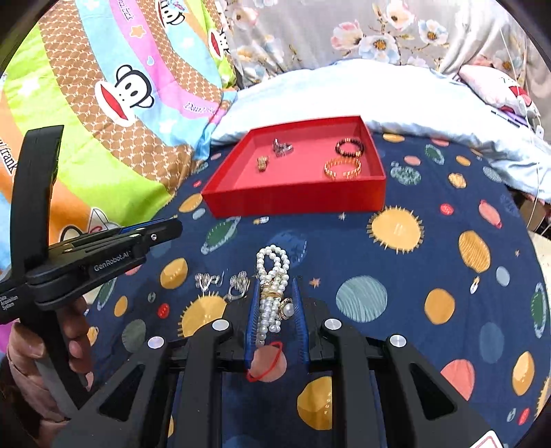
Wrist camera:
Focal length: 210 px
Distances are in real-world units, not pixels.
point-to-point distance the spot at (178, 68)–the spot at (188, 175) ... 51.6 cm.
the spot at (315, 350) vs the spot at (178, 68) nearer ... The spot at (315, 350).
measured distance the spot at (371, 173) to the spot at (276, 243) ... 18.1 cm.
the spot at (371, 173) camera distance ... 29.4 cm.
